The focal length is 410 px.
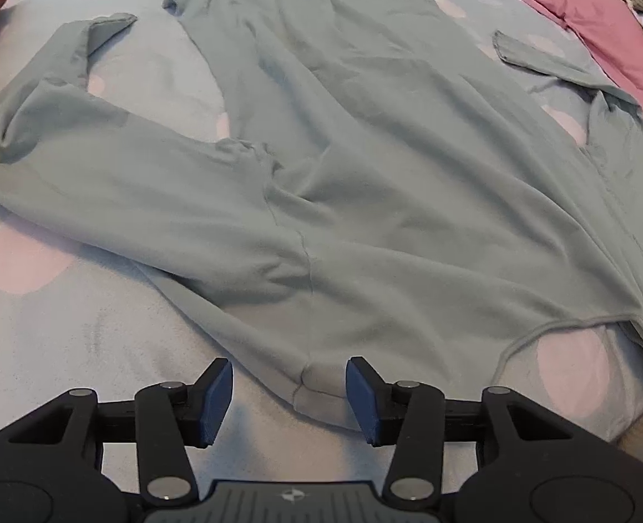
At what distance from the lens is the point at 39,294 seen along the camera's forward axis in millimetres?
196

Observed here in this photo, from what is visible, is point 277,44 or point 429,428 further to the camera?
point 277,44

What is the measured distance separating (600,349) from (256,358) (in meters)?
0.232

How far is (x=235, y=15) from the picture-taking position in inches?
15.35

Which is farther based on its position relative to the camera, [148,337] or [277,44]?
[277,44]

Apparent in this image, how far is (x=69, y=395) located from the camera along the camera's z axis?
0.084 meters

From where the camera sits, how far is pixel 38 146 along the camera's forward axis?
25.2cm

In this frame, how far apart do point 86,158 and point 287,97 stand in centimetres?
16.5

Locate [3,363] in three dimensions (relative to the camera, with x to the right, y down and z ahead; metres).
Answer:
(-0.171, 0.055, 0.170)

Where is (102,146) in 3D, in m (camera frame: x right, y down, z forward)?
(-0.157, -0.084, 0.261)

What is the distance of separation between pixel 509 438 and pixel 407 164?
9.87 inches

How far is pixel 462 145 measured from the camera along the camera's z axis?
32.3 centimetres

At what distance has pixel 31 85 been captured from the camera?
248 millimetres

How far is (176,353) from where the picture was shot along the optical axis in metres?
0.194

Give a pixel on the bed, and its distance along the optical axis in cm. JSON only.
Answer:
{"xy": [29, 387], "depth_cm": 16.8}

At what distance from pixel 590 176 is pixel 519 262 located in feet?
0.587

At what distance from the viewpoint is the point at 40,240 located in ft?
0.699

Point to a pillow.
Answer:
[623, 48]

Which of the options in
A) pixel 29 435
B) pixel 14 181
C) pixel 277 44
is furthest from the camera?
pixel 277 44
